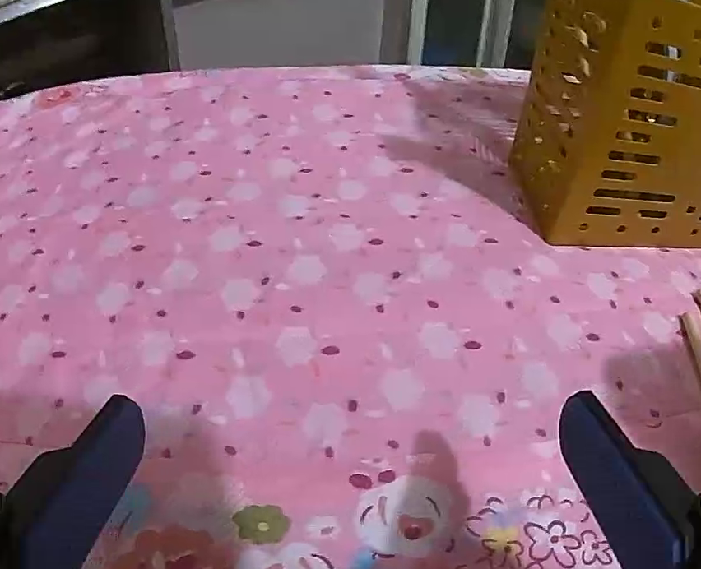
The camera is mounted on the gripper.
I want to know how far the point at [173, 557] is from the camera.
Looks like 12.7 centimeters.
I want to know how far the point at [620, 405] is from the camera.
Looks like 17.0 centimeters.
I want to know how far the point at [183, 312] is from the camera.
Looks like 18.9 centimeters.
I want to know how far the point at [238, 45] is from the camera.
Looks like 91.9 centimeters.
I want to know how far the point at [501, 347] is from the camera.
Looks like 18.7 centimeters.
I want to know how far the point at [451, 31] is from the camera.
Looks like 120.1 centimeters.
